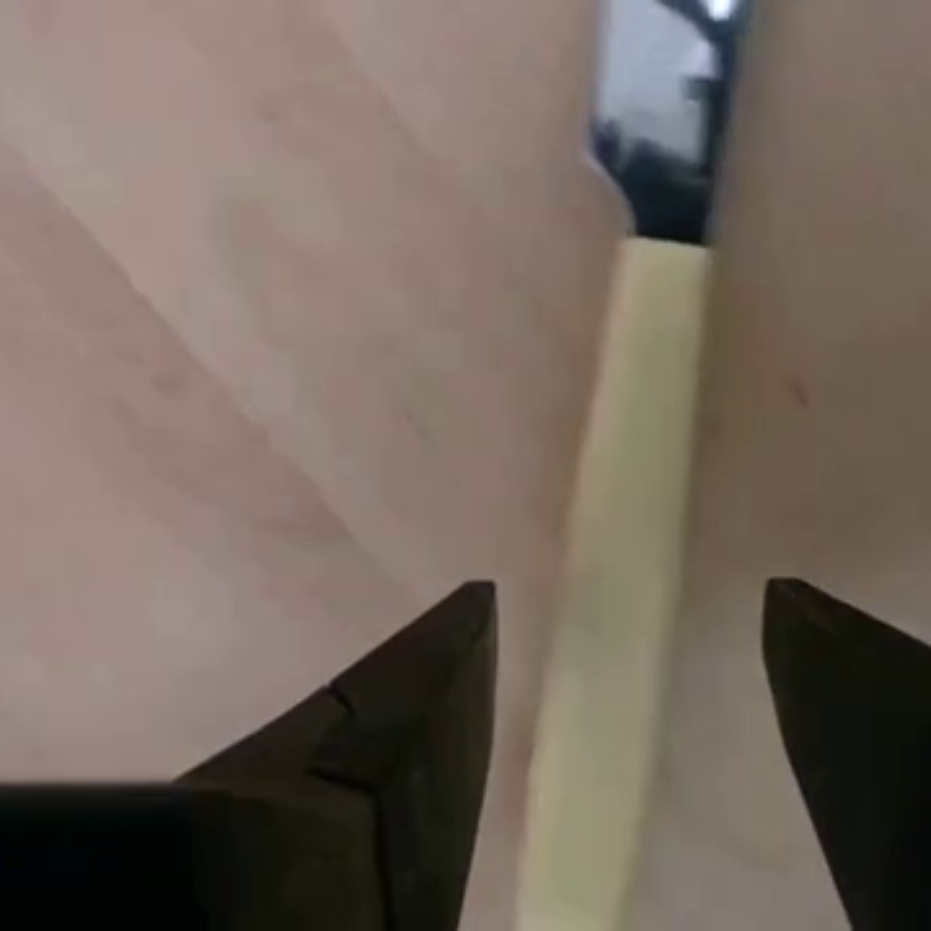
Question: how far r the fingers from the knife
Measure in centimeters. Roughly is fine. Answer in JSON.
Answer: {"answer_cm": 7}

